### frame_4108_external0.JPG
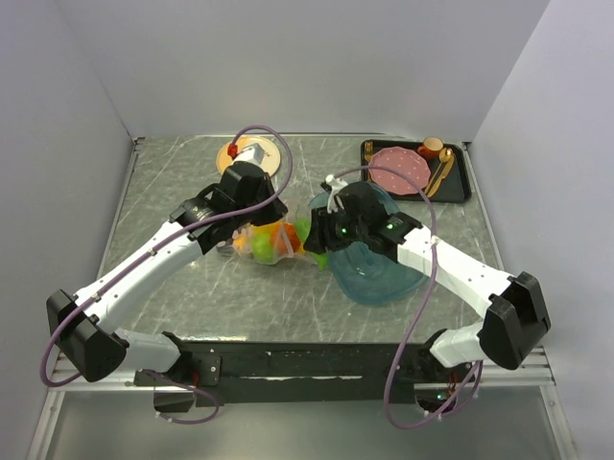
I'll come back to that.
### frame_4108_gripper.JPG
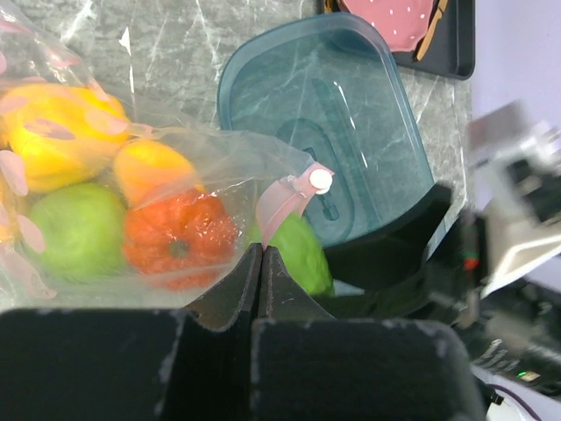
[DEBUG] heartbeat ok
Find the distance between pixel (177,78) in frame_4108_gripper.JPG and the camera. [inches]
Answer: It's roughly 14.5 inches from the lens.
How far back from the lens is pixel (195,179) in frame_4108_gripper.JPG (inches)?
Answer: Pixel (195,179) in frame_4108_gripper.JPG sits about 10.5 inches away.
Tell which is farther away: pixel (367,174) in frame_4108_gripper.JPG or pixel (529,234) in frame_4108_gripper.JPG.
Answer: Pixel (367,174) in frame_4108_gripper.JPG is deeper.
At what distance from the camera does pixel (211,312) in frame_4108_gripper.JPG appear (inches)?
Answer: Roughly 3.0 inches from the viewpoint.
